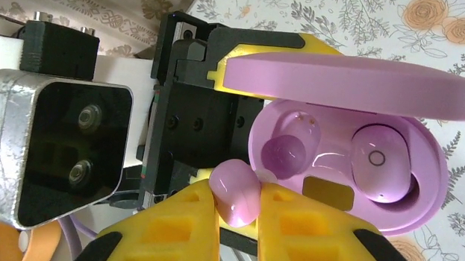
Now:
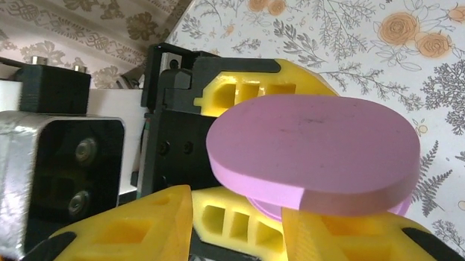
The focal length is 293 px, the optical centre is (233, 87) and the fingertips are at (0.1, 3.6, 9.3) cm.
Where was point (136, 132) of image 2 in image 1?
[144, 104]
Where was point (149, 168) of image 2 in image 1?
[156, 143]
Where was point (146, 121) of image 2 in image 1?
[156, 94]
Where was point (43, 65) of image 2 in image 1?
[47, 22]
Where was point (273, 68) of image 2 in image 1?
[296, 44]
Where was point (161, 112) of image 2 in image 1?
[172, 85]
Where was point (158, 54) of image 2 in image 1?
[172, 23]
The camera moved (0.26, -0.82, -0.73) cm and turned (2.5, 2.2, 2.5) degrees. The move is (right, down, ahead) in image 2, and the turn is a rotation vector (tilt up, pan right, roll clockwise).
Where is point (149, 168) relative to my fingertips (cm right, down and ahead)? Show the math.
Same point in image 1: (156, 143)
Lens distortion: small
Corrected for the turn = (156, 143) rotated by (-2.5, -2.2, -2.5) degrees = (146, 161)
Parallax in y = 161 - 168 = -7 px, too small to triangulate
Depth by eye ≈ 13.3 cm
Right of the camera = (x - centre x) · depth / focal length = (149 - 233) · 13.3 / 293 = -3.8 cm
Down from the camera = (y - centre y) · depth / focal length = (168 - 87) · 13.3 / 293 = 3.7 cm
From the fingertips = (right, down, depth) - fingertips = (-3.8, 3.7, 13.3) - (0.1, 3.6, 9.3) = (-3.9, 0.1, 4.0) cm
Between the fingers? no
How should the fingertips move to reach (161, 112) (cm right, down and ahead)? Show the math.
Same point in image 1: (172, 85)
Lens distortion: too large to triangulate
Depth by eye ≈ 13.5 cm
Right of the camera = (x - centre x) · depth / focal length = (161 - 233) · 13.5 / 293 = -3.3 cm
Down from the camera = (y - centre y) · depth / focal length = (112 - 87) · 13.5 / 293 = 1.2 cm
From the fingertips = (right, down, depth) - fingertips = (-3.3, 1.2, 13.5) - (0.1, 3.6, 9.3) = (-3.4, -2.4, 4.2) cm
Between the fingers? no
